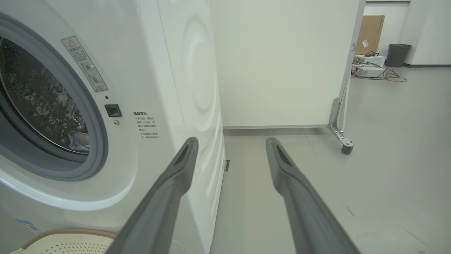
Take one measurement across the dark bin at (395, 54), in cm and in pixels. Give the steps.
Physical span ≈ 27.4 cm
Edges: (387, 53), (406, 57)
Apparent span = √((406 − 387)² + (57 − 53)²) = 19 px
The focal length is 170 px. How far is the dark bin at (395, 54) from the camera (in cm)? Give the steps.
Depth = focal length × physical span ÷ apparent span = 170 × 27.4 ÷ 19 = 245.2 cm
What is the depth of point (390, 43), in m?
2.697
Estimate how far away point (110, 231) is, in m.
0.441
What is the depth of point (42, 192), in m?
0.411
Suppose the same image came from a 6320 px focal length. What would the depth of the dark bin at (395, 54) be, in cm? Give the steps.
Depth = focal length × physical span ÷ apparent span = 6320 × 27.4 ÷ 19 = 9114.1 cm
